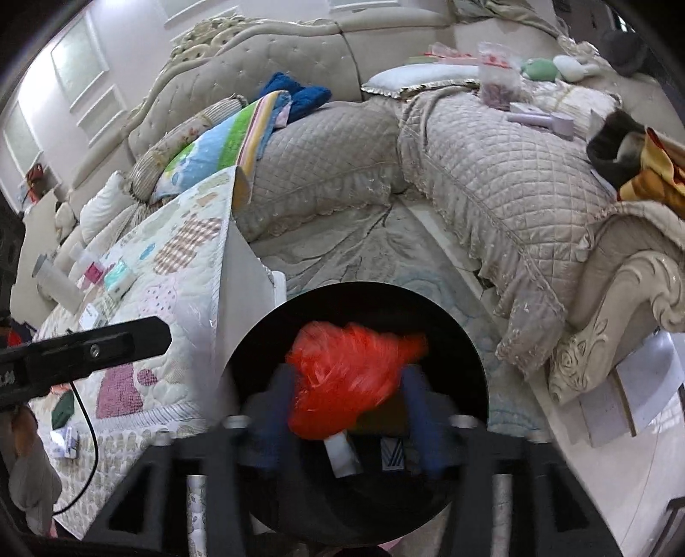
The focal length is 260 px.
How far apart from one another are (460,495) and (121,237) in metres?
1.687

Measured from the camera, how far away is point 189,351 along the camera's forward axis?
0.203 m

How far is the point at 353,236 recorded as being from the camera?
0.972 meters

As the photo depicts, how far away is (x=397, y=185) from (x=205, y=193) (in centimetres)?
81.4

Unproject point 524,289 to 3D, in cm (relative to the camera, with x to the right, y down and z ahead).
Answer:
(36.3, -3.0, 44.4)

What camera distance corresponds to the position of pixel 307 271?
3.027ft

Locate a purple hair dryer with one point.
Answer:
(544,122)

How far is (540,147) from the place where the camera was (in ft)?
1.272

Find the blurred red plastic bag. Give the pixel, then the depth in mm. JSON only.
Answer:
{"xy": [343, 381], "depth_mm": 125}

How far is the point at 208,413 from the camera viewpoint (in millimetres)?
171

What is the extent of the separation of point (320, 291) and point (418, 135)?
857mm

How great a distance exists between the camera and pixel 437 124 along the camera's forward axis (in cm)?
66.7

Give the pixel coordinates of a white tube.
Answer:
(56, 283)

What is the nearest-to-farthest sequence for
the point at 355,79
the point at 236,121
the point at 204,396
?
the point at 204,396
the point at 236,121
the point at 355,79

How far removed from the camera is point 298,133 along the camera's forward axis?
841 mm

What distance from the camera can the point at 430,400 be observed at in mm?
89

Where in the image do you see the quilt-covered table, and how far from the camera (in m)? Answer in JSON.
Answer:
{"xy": [141, 300], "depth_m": 0.274}

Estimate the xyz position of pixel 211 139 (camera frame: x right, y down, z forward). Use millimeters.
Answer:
(-520, -649, 790)

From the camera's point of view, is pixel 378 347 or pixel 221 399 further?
pixel 221 399

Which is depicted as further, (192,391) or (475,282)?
(475,282)

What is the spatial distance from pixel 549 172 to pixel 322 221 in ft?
2.871
